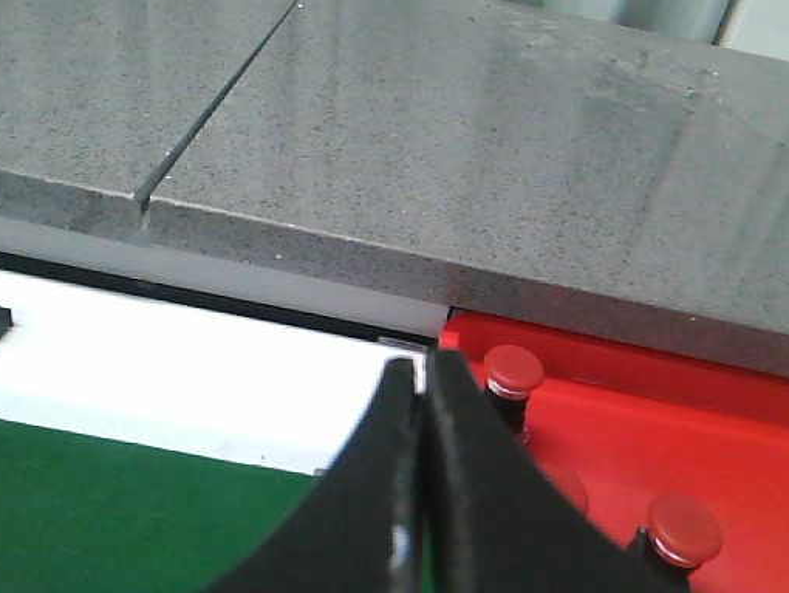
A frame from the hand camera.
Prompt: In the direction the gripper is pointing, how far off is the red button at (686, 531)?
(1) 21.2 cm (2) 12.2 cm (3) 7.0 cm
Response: 1

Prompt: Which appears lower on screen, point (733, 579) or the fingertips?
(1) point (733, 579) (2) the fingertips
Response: 1

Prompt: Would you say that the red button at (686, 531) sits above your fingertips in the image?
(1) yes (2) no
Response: 2

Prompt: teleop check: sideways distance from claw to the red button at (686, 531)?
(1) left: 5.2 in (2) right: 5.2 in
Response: 2

